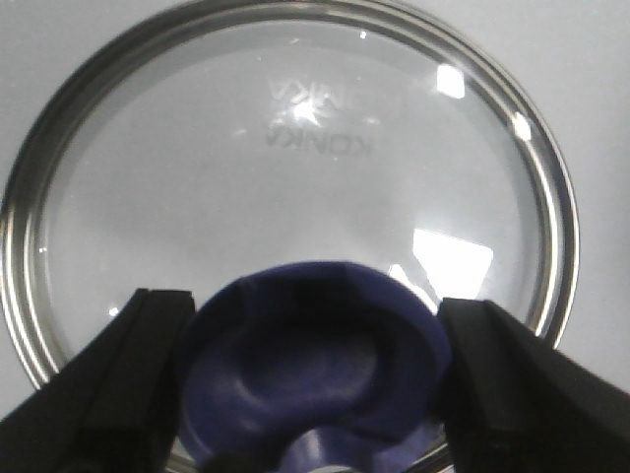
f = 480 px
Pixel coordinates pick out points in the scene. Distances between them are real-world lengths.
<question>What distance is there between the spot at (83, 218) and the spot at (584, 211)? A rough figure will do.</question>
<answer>0.16 m.</answer>
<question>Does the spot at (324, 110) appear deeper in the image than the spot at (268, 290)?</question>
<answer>Yes.</answer>
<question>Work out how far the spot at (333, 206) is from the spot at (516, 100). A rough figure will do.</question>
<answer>0.07 m.</answer>
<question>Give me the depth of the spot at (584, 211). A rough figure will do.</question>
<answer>0.17 m.</answer>
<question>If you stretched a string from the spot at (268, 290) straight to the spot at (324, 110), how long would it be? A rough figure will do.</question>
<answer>0.08 m.</answer>
